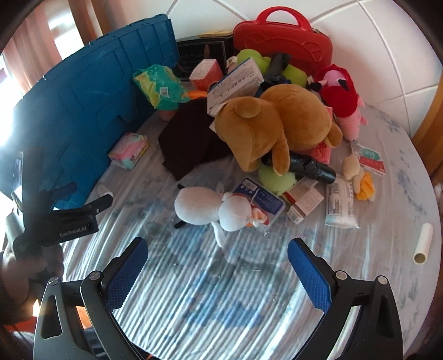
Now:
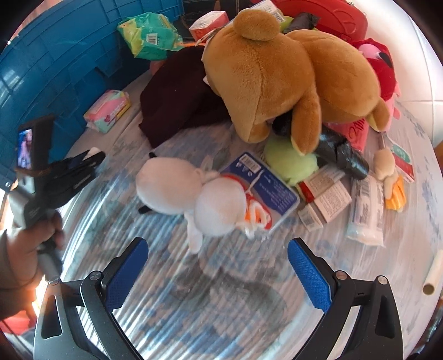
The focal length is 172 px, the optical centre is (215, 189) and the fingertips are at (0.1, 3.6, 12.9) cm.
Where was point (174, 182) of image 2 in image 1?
[203, 202]
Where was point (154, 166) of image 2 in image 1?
[186, 194]
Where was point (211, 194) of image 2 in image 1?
[229, 207]
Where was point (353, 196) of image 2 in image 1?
[326, 195]
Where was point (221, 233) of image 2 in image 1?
[236, 232]
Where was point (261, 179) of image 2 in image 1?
[258, 194]
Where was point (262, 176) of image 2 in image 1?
[259, 192]
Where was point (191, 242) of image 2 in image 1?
[218, 240]
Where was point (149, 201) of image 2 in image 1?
[185, 218]
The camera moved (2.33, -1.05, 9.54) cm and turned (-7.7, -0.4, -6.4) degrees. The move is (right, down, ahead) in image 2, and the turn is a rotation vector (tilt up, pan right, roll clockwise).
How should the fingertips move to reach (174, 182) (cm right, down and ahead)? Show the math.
In image 1: (203, 202)
Lens distortion: small
Without the rotation = (203, 202) rotated by (7.7, 0.4, 6.4) degrees = (204, 178)
Disparity in x = 204 − 174 = 30 px
Pixels from centre = 204 − 215 = -11 px
Depth = (focal length × move right − pixels from centre × move ahead) ÷ disparity = (172 × 2.33 − (-11) × 9.54) ÷ 30 = (400.76 − (-104.94)) ÷ 30 = 505.7 ÷ 30 = 16.9 cm
Right of the camera = (x − centre x) × depth ÷ focal length = (174 − 215) × 16.9 ÷ 172 = -4.0 cm
Down from the camera = (y − centre y) × depth ÷ focal length = (182 − 189) × 16.9 ÷ 172 = -0.7 cm
From the fingertips = (right, down, depth) − fingertips = (-4.0, -0.7, 16.9) − (0.1, 3.6, 12.9) = (-4.1, -4.3, 4.0) cm
Would closing now pinch that exact spot? no
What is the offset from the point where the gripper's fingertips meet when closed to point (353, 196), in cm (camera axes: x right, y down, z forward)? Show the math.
In image 1: (326, 195)
Lens distortion: too large to triangulate
Depth by eye ≈ 17.6 cm
Right of the camera ≈ 18.4 cm
Down from the camera ≈ 1.0 cm
From the fingertips = (right, down, depth) − fingertips = (18.4, 1.0, 17.6) − (0.1, 3.6, 12.9) = (18.3, -2.6, 4.7) cm
Would closing now pinch that exact spot? no
